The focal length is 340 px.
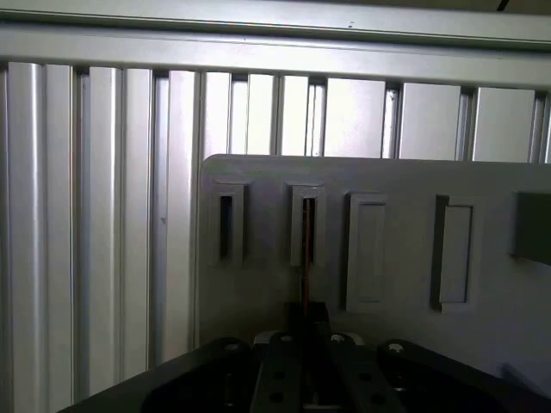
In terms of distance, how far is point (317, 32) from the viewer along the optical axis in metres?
0.17

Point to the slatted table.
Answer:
(104, 216)

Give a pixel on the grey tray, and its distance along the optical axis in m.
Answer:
[405,176], 0.166 m

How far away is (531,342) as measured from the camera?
17.7 cm

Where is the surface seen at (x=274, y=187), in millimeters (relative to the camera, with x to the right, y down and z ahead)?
(-1, -11, 165)

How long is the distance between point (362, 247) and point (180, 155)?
0.332 feet

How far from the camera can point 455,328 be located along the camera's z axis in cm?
17.4

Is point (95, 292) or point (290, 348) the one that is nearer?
point (290, 348)

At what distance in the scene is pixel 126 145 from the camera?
172 millimetres

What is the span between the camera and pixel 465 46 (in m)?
0.17

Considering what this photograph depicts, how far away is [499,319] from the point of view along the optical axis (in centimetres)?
17.5

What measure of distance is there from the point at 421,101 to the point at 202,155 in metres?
0.12

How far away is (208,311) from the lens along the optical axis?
0.560 feet

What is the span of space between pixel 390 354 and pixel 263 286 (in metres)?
0.07

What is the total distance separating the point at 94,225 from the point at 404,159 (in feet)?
0.53

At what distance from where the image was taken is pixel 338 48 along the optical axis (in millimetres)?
171

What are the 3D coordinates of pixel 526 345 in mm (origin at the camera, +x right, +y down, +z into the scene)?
(132, 71, 177)

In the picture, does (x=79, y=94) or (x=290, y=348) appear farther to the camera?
(x=79, y=94)

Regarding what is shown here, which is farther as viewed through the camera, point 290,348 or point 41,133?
point 41,133
